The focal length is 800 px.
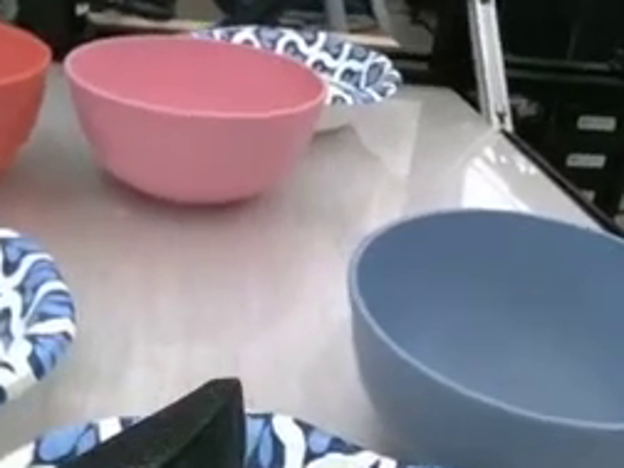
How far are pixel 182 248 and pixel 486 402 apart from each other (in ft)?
0.843

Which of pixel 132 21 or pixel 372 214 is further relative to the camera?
pixel 132 21

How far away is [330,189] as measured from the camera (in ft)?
1.809

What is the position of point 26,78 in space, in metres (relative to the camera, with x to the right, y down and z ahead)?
(-0.149, -0.082, 0.446)

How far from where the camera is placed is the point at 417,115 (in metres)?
0.716

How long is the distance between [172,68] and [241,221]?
0.128 m

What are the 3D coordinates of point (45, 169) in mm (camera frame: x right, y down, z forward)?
(-163, -39, 521)

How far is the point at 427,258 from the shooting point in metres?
0.351

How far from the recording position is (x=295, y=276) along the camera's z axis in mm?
445

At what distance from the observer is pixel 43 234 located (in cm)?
45.1

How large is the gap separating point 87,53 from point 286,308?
0.692 ft

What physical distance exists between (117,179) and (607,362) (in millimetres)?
295

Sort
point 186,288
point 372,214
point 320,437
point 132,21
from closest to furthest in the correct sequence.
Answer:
point 320,437 < point 186,288 < point 372,214 < point 132,21

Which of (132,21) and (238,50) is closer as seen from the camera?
(238,50)

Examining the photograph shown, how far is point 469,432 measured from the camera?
24.8 centimetres

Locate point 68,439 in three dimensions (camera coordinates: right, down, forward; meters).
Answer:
(-0.071, 0.061, 0.242)

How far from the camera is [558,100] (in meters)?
0.819

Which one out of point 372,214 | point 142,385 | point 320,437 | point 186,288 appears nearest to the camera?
point 320,437

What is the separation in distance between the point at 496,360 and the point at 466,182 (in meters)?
0.250

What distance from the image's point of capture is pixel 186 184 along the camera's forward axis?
0.463 meters

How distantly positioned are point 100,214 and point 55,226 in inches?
1.18

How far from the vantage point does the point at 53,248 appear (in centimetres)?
43.9

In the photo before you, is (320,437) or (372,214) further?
(372,214)
